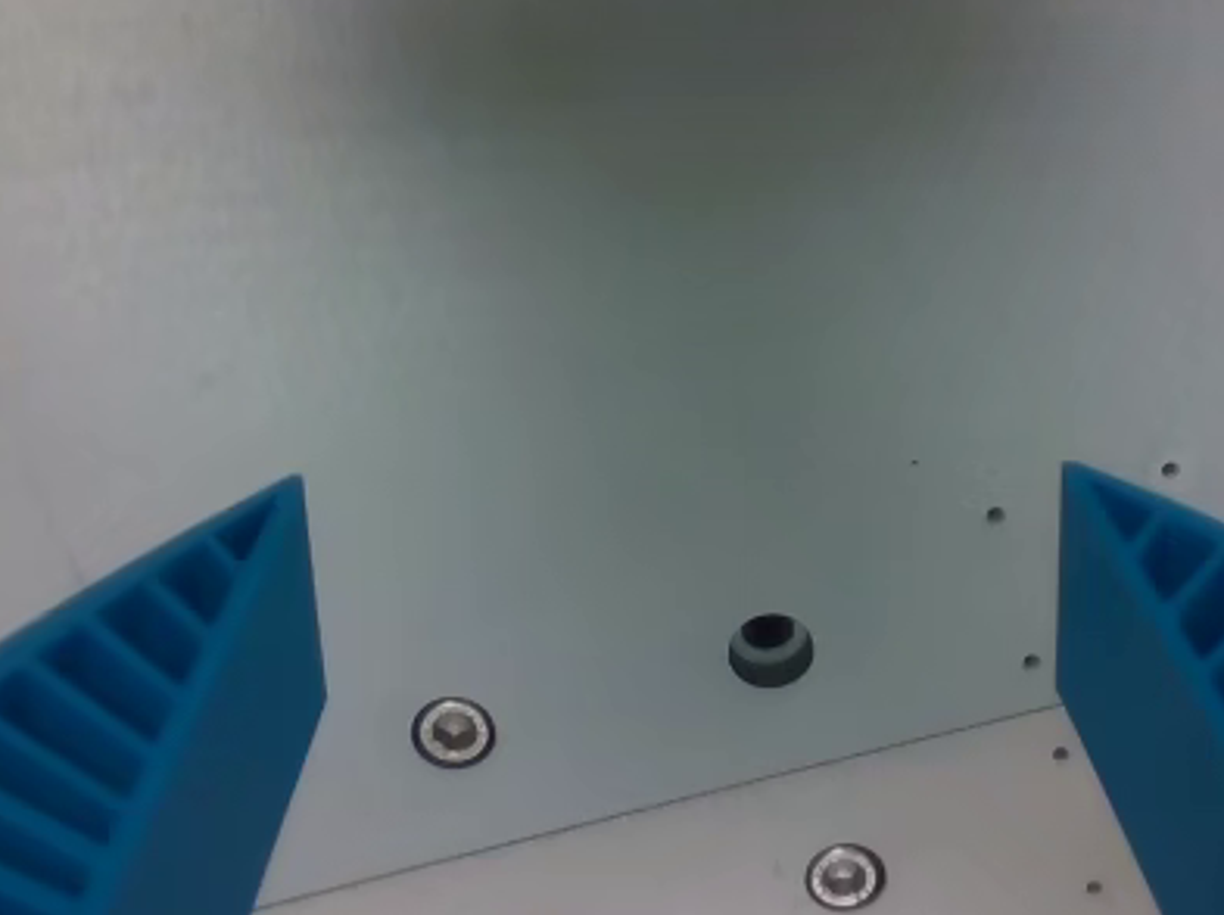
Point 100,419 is 0.0 cm above the table.
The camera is 33.9 cm above the table.
